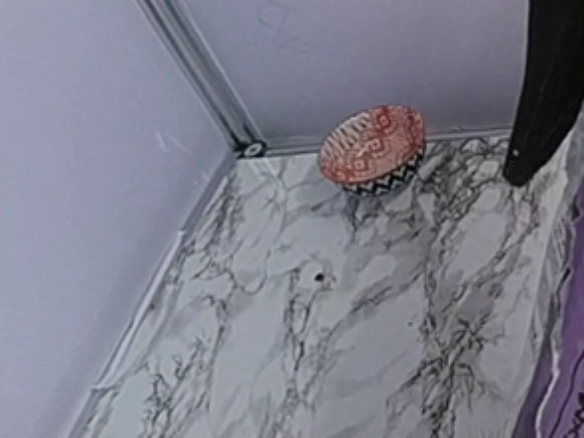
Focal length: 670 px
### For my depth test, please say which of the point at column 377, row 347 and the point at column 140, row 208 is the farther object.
The point at column 140, row 208.

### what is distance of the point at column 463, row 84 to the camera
~73.8 centimeters.

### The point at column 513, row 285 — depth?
~54.5 centimeters.

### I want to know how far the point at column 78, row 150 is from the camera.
~72.7 centimeters.

